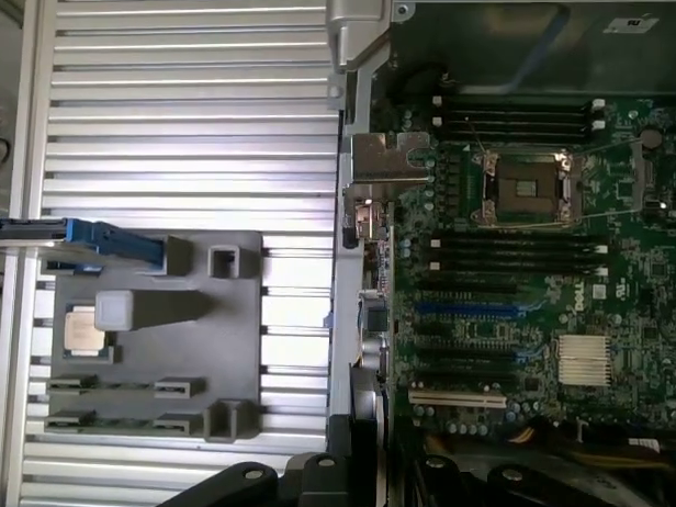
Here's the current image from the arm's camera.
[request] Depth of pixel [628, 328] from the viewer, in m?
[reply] 0.390 metres
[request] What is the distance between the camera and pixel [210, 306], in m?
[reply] 0.432 metres
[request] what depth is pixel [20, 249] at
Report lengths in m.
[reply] 0.316 metres
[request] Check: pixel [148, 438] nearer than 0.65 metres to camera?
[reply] Yes
